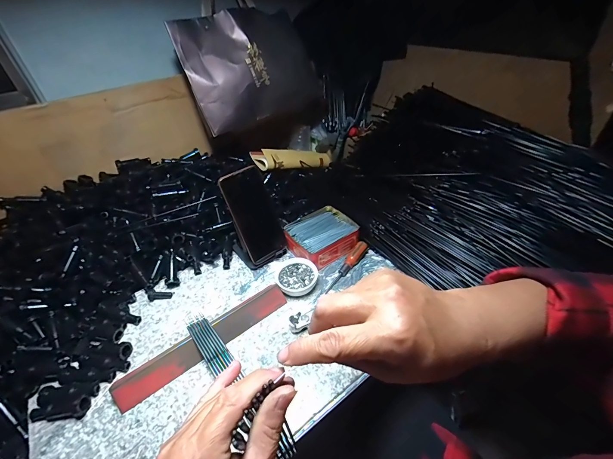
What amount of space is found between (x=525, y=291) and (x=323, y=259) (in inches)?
13.60

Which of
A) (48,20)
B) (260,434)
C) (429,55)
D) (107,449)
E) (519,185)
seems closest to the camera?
(260,434)

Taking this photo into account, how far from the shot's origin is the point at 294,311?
0.486 m

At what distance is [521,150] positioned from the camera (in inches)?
21.68

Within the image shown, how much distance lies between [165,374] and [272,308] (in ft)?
0.577

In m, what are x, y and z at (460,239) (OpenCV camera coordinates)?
(0.272, 0.017, 0.523)

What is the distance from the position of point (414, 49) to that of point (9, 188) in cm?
94.8

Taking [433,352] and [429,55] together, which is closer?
[433,352]

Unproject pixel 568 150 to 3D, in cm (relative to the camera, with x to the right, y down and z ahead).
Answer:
(45.6, -13.8, 51.5)

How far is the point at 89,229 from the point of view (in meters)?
0.544

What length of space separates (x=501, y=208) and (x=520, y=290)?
12.73 inches

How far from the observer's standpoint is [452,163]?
0.587 metres

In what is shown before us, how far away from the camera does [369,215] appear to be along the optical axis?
605mm

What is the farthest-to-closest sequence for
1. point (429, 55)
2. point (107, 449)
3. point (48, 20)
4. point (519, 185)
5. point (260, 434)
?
point (429, 55) > point (48, 20) > point (519, 185) > point (107, 449) > point (260, 434)

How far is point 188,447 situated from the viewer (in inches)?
6.31

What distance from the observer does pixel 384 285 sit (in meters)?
0.196

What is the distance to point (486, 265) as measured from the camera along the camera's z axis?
48.2 cm

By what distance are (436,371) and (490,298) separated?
0.265 ft

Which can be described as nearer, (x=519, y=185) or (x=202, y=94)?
(x=519, y=185)

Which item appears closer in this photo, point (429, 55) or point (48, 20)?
point (48, 20)

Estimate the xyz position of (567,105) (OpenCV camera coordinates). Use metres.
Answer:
(0.484, -0.231, 0.549)

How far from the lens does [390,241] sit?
22.07 inches

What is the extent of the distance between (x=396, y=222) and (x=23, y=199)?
2.364ft
